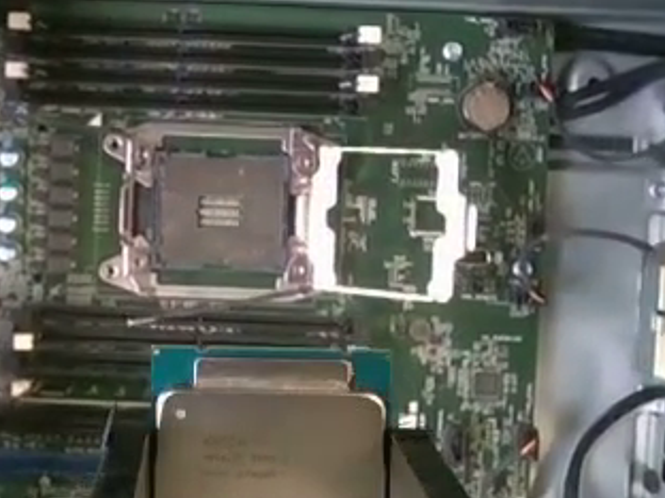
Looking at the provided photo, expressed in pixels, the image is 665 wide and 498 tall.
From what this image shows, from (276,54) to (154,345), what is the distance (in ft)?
0.453

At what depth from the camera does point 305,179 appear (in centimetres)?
36.7

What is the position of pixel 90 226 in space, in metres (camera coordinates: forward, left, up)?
(0.359, 0.106, 0.010)

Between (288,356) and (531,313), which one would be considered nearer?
(288,356)

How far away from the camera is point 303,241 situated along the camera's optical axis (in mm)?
369

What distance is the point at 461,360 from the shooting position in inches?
15.42

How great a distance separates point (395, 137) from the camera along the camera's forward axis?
376 mm

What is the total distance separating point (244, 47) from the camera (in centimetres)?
36.1

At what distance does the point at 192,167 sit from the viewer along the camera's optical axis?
36.2cm

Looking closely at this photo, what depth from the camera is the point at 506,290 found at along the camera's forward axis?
391 millimetres

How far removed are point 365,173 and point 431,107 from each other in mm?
41

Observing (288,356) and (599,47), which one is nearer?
(288,356)

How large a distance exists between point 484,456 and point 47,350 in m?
0.200

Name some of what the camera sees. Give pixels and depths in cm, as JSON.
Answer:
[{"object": "green circuit board", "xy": [459, 364], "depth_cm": 39.2}, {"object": "flat square silvery-topped cpu", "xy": [269, 486], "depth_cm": 16.0}]

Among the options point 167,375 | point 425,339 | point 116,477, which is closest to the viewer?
point 116,477

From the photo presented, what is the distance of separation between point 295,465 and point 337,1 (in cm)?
24.6

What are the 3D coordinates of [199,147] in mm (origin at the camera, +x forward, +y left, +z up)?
(363, 58, 44)

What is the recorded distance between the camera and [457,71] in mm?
377
